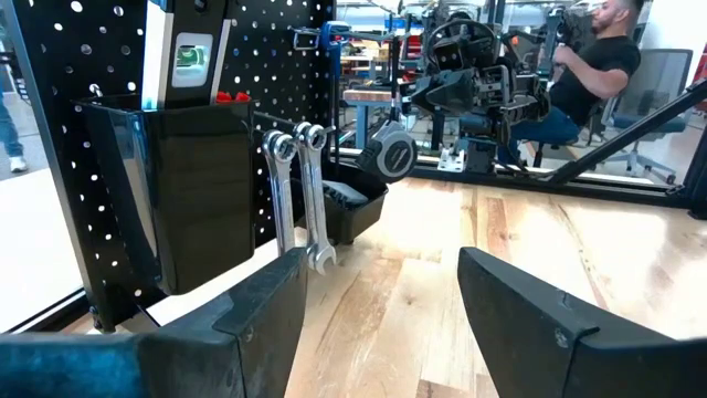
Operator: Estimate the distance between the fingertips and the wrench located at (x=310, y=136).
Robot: 21.2 cm.
